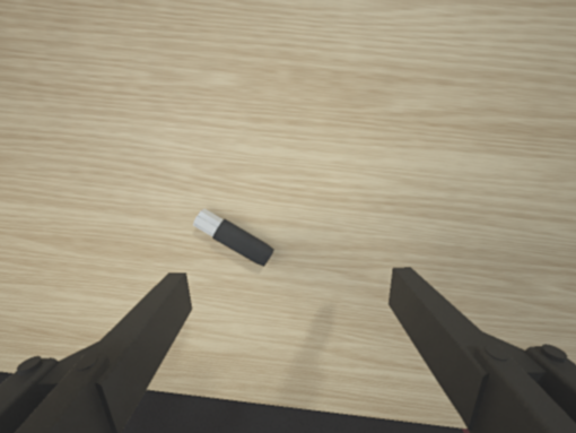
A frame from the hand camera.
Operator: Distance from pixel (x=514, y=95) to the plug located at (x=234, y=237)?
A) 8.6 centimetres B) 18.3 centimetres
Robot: B
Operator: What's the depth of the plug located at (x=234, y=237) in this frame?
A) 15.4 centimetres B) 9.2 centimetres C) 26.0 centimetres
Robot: A
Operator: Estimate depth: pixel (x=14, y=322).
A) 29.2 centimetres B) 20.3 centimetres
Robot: B
